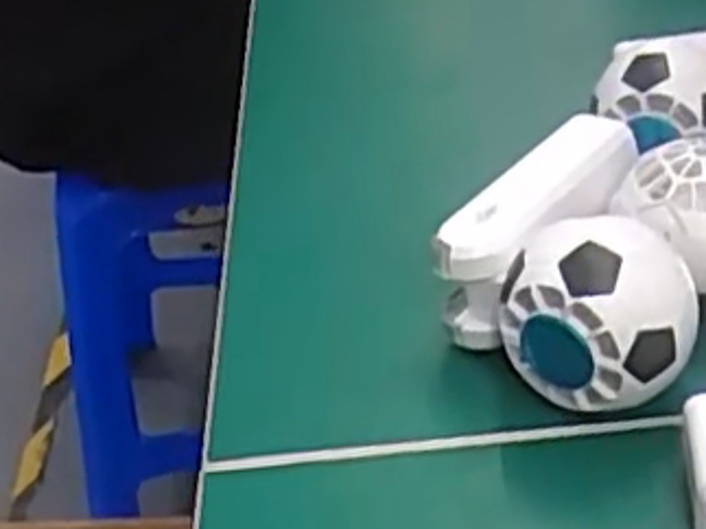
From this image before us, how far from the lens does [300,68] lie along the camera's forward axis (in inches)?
34.12

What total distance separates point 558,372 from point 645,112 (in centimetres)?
13.6

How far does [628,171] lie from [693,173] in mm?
43

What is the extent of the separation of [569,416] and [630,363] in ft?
0.121

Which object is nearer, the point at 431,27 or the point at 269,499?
the point at 269,499

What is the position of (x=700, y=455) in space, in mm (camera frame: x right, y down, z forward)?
(101, 56, 365)

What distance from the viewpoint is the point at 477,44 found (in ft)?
3.001

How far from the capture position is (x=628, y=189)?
0.455 meters

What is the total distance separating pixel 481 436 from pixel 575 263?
6.9 cm

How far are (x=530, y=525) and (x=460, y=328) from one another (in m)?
0.083

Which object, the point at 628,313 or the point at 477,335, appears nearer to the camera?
the point at 628,313

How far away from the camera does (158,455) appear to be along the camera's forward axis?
4.524 feet

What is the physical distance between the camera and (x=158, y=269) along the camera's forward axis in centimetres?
150.4

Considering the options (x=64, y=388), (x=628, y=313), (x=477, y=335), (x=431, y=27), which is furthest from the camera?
(x=64, y=388)

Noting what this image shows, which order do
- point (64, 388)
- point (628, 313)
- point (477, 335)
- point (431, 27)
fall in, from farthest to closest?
point (64, 388) → point (431, 27) → point (477, 335) → point (628, 313)

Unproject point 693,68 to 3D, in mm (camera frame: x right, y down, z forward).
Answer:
(134, -77, 489)

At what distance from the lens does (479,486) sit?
0.408m

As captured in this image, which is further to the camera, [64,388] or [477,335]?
[64,388]

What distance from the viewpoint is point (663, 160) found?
449 millimetres

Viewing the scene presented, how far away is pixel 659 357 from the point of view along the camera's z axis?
15.51 inches

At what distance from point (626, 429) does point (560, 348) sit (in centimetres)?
4.2

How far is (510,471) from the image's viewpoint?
411mm

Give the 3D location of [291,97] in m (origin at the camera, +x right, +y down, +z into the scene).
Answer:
(-0.042, -0.116, 0.891)
